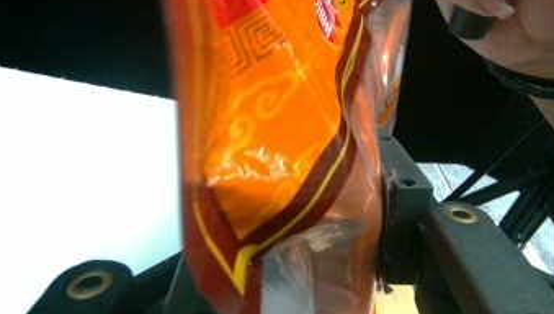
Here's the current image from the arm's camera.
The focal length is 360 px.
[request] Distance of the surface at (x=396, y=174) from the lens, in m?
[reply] It's roughly 0.082 m from the lens.
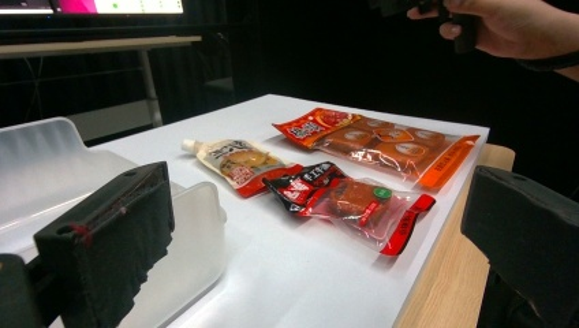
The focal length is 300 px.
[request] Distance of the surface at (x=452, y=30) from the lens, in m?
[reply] It's roughly 0.363 m from the lens.
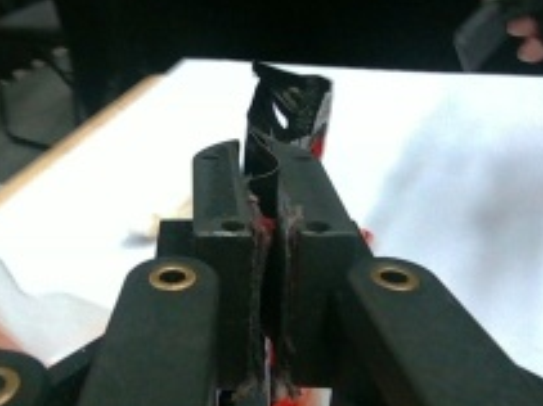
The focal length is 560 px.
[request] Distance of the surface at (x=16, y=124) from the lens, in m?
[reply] It's roughly 2.110 m from the lens.
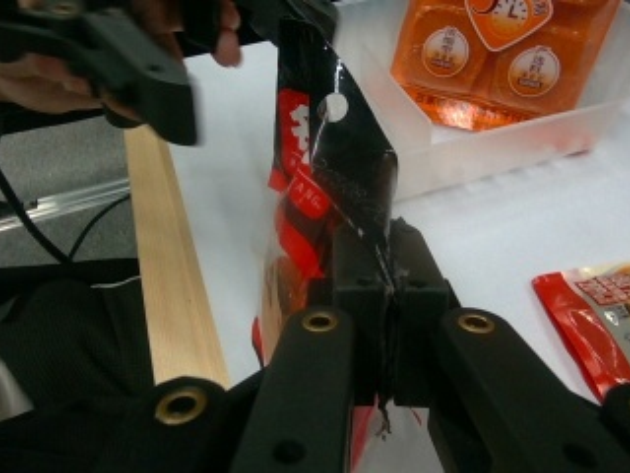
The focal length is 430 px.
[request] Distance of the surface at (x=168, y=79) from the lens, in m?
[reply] It's roughly 0.108 m from the lens.
